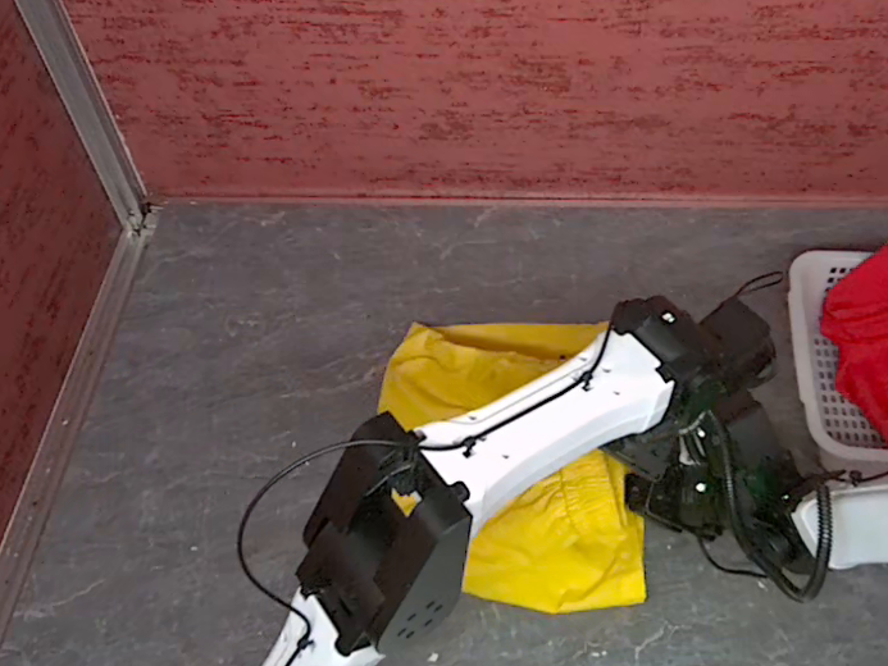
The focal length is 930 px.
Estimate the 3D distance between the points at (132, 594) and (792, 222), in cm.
89.5
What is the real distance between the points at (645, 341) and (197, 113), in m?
0.763
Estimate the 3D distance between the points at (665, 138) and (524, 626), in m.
0.625
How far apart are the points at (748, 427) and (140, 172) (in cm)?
88.9
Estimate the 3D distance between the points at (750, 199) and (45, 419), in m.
0.928
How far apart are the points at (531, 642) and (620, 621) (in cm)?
8.8
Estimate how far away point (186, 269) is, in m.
1.174
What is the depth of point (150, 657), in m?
0.859
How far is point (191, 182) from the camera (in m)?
1.257
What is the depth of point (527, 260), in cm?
118.2
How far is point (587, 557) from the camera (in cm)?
91.8
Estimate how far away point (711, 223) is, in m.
1.226
